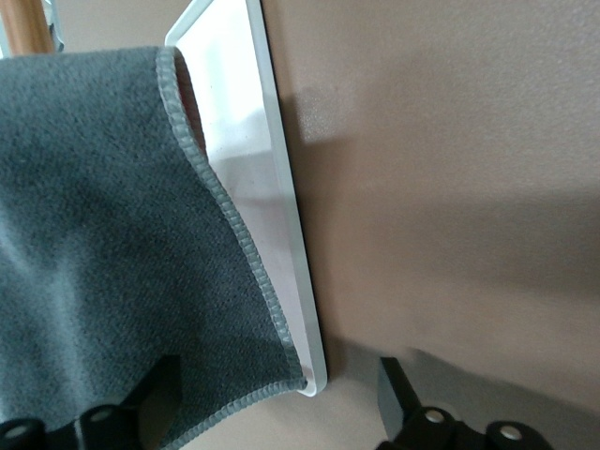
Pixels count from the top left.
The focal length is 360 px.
the grey cloth at x=132, y=266 lateral offset from jaws - left 2.5 in
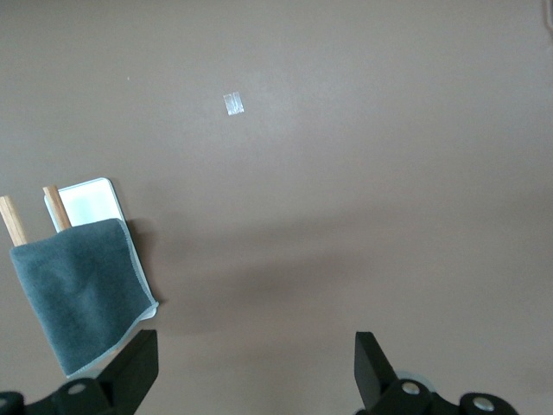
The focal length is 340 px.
the grey cloth at x=85, y=289 lateral offset from jaws - left 9.9 in
